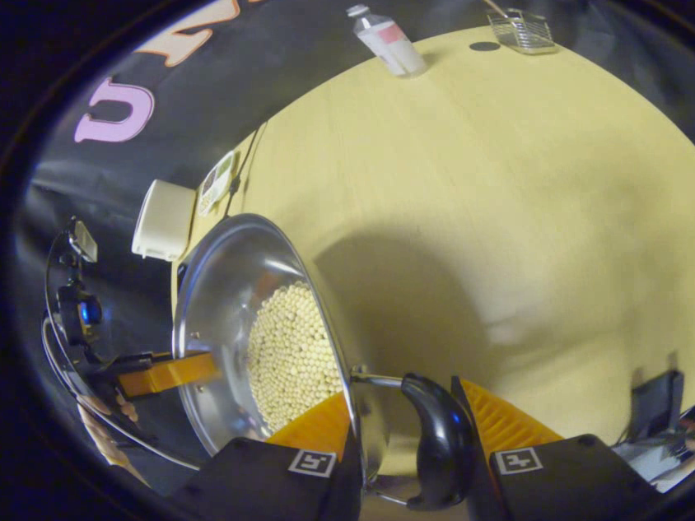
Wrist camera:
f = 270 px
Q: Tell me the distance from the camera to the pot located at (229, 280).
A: From the lens, the pot located at (229, 280) is about 0.250 meters away.
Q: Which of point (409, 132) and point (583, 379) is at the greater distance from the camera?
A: Of point (409, 132) and point (583, 379), the one farther from the camera is point (409, 132).
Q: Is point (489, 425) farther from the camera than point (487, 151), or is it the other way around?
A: Out of point (489, 425) and point (487, 151), the one further from the camera is point (487, 151).
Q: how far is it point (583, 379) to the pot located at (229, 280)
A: The Euclidean distance from point (583, 379) to the pot located at (229, 280) measures 0.341 meters.
